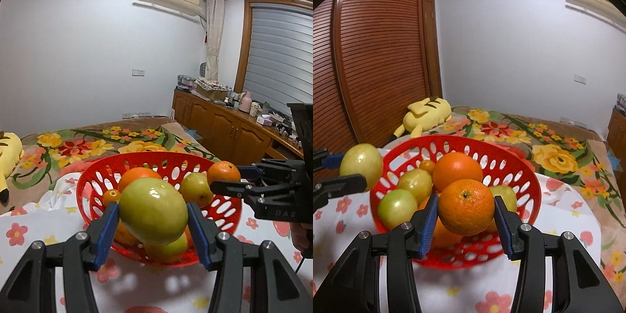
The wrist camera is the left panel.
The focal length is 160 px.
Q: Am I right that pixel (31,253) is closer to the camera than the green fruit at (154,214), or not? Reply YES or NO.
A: YES.
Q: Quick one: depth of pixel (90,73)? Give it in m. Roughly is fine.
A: 1.60
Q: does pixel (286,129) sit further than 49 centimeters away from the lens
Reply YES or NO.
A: YES.
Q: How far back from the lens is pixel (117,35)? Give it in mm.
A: 1456
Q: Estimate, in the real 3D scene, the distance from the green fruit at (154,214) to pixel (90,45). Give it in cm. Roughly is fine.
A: 201
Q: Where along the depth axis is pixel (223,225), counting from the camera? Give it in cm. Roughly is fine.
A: 21
